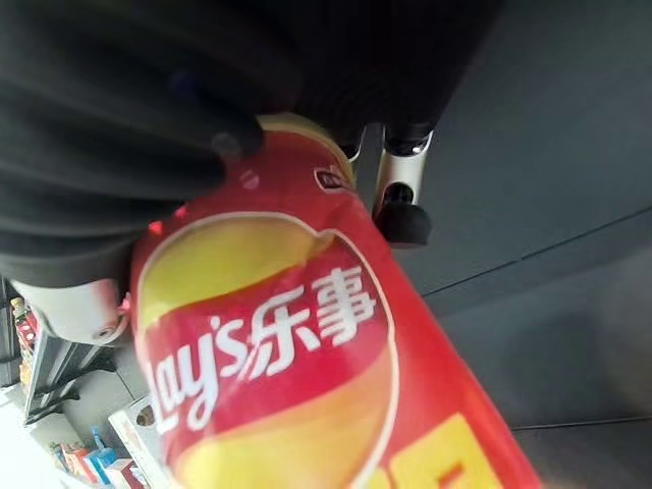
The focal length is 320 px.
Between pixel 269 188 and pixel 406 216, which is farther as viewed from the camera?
pixel 406 216

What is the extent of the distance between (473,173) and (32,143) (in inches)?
15.15

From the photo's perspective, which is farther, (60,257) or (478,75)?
(478,75)

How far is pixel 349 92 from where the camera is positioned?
0.079m

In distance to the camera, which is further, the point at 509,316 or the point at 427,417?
the point at 509,316

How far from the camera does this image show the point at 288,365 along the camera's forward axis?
6.0 cm

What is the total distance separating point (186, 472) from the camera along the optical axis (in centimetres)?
5.9

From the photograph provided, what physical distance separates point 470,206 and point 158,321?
0.376 metres

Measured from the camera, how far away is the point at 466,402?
0.061 meters

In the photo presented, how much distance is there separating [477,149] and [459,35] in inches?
12.83

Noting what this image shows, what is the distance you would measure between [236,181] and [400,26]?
0.044 m

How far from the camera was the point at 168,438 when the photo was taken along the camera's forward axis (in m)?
0.063

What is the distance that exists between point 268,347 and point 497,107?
0.366 meters

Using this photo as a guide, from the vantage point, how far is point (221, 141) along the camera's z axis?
2.34 inches

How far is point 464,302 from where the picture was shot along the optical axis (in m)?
0.406

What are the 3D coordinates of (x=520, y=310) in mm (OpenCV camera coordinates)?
(239, 57, 368)

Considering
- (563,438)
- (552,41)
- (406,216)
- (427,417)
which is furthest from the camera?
(563,438)

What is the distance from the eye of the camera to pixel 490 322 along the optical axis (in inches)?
15.48

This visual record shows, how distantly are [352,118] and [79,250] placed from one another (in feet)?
0.239

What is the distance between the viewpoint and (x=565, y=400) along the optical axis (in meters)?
0.366

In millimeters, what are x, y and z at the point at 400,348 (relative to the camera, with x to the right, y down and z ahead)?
(17, 17, 62)

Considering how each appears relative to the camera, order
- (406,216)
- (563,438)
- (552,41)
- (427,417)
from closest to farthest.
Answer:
1. (427,417)
2. (406,216)
3. (552,41)
4. (563,438)

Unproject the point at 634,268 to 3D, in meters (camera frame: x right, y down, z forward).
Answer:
(0.299, 0.008, 0.294)
